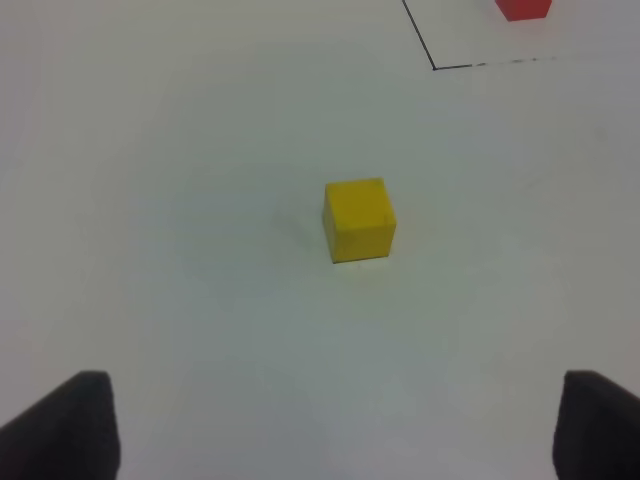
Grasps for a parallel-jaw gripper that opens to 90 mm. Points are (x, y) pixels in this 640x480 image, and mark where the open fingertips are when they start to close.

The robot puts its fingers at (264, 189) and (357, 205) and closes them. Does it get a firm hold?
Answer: No

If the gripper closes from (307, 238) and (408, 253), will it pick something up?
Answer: Yes

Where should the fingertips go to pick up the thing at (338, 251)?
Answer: [[311, 237], [400, 227]]

